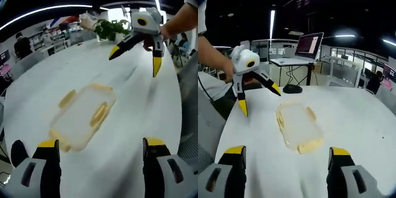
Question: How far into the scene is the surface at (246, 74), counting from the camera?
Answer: 0.24 meters

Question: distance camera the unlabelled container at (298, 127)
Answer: 0.25 meters

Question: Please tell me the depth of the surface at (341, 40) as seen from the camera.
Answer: 3.94 meters

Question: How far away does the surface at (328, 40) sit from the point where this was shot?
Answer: 4.61 meters

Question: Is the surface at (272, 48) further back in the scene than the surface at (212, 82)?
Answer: yes

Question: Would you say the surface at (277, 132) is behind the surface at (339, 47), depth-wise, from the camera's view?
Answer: no

